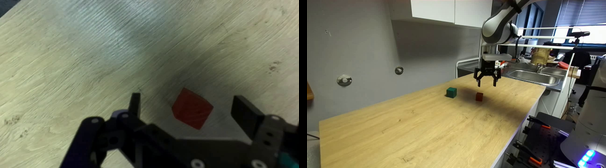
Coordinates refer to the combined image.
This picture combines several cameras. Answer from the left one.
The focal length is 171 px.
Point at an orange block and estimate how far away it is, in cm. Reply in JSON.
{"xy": [192, 108], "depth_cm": 23.0}
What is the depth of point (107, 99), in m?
0.264
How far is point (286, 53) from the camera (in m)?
0.257
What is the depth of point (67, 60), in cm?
25.3
